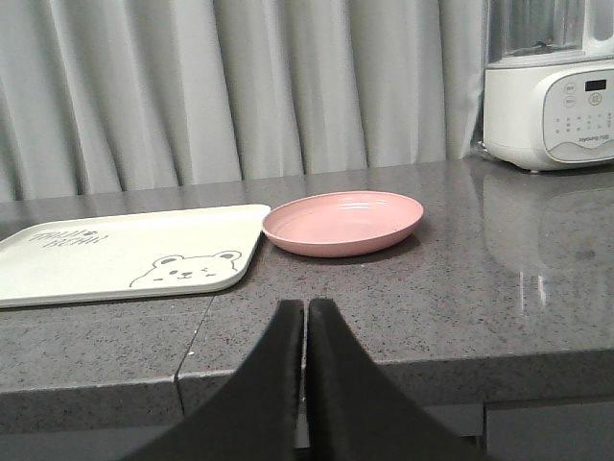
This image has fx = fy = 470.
### Is point (603, 249) nearer the camera than point (84, 254) is? Return JSON.
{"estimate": true}

### How far does point (499, 141) lie from the point of view of this shot? Use inches. No need to be exact. Return JSON.
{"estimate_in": 32}

### I need the depth offset of point (30, 130) relative to point (214, 240), please. Use inches. No need to be exact. Return JSON.
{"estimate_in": 13}

### how far away is point (362, 21) from the camera in this shot
Use inches. No need to be exact. Return JSON.
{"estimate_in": 35}

### Depth estimate for point (496, 28), please. Use inches. No need to be exact. Return JSON.
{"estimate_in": 33}

### How far does point (362, 21) sit from point (84, 254)? Use inches. No need to be exact. Return JSON.
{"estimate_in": 25}

